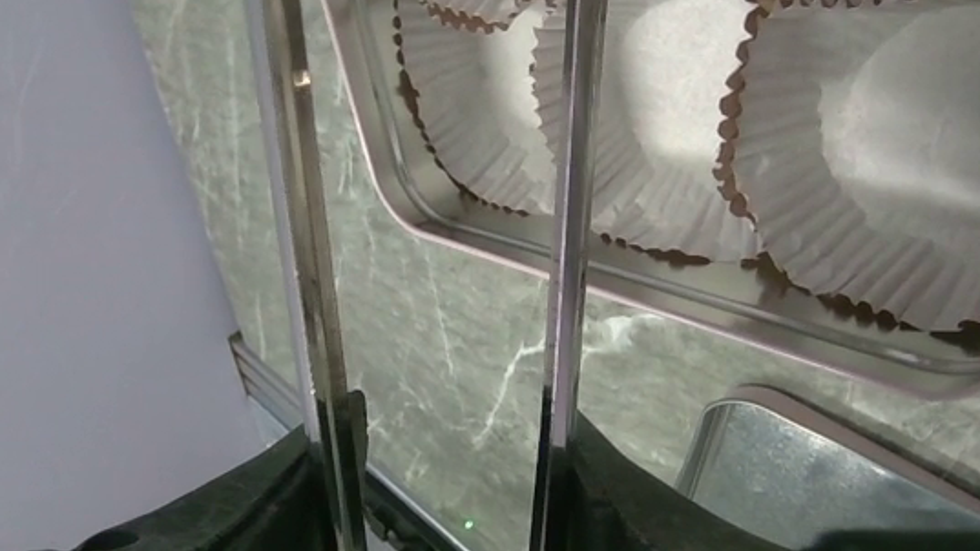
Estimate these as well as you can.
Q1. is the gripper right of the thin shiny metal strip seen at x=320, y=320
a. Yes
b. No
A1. a.

